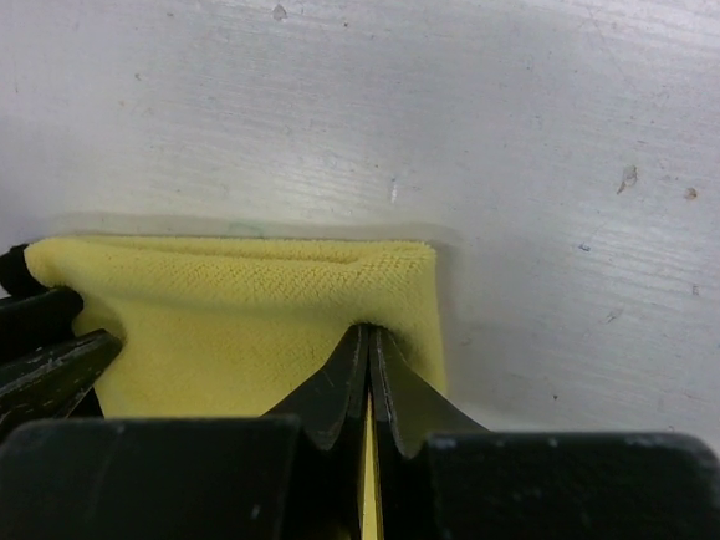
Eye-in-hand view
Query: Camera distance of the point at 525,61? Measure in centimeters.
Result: roughly 11.5 centimeters
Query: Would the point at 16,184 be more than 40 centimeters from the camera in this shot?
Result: no
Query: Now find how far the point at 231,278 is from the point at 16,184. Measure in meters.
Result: roughly 0.087 meters
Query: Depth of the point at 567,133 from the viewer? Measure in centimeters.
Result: roughly 11.9 centimeters
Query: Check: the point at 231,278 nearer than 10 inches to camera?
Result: yes
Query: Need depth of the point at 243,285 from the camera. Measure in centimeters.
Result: roughly 14.9 centimeters
